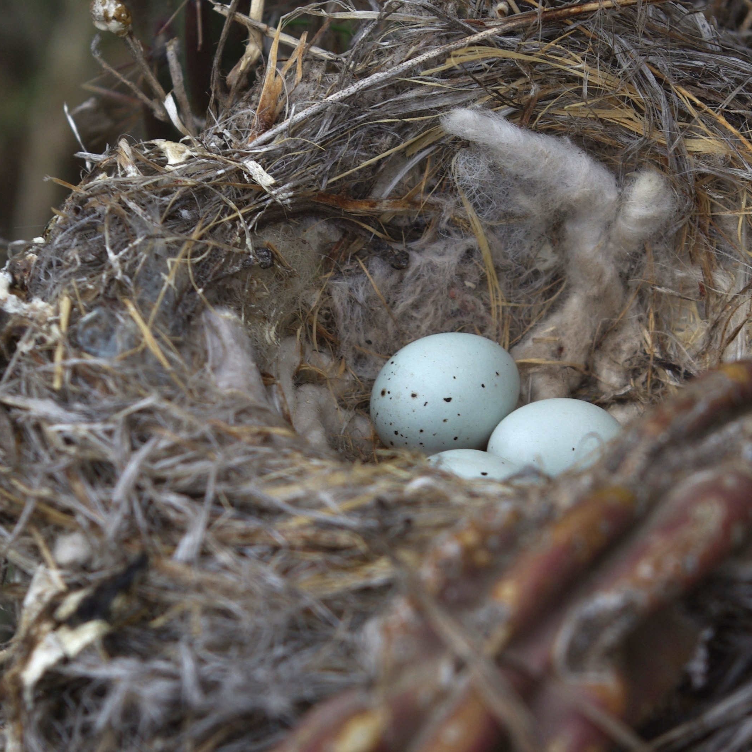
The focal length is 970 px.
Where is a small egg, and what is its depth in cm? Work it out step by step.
Pixel: (443, 392)
Edge pixels: (372, 417), (516, 368)
Apparent size = sqrt((516 - 372)^2 + (417 - 368)^2) = 152 px
Physical size: about 1.8 cm
Depth = focal length * physical size / apparent size = 970 * 1.8 / 152 = 11.5 cm
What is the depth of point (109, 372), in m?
0.089
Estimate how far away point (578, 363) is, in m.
0.125
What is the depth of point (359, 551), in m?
0.076
